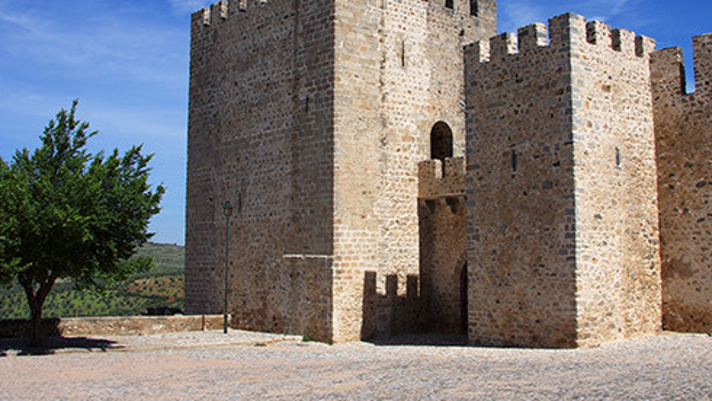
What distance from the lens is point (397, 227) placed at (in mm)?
15648

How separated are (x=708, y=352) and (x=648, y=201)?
4.16m

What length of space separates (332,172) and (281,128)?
2.07m

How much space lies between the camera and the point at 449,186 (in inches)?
613

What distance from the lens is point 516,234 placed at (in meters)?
12.6

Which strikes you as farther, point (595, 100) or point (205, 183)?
point (205, 183)

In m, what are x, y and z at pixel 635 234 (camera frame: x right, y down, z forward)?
(5.19, 0.63, 13.38)

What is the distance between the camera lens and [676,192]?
13.7m

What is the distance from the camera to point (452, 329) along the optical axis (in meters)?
15.7

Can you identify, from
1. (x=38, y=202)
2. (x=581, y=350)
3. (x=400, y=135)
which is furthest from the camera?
(x=400, y=135)

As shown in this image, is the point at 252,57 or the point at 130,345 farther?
the point at 252,57

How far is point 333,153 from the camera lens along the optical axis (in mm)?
14786

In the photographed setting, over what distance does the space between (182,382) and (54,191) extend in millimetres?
5996

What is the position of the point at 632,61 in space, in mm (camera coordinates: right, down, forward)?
(5280, -2647, 13680)

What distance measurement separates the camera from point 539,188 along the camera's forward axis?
40.5ft

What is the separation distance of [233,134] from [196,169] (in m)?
1.74

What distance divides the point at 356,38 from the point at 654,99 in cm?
614

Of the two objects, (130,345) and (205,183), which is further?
(205,183)

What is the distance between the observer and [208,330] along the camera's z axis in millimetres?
16721

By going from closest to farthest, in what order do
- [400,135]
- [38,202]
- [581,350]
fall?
[581,350] < [38,202] < [400,135]

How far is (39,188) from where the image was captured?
13.4 m

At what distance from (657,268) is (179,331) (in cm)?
1011

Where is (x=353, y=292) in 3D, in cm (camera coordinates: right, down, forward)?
(-4, 184, 1473)
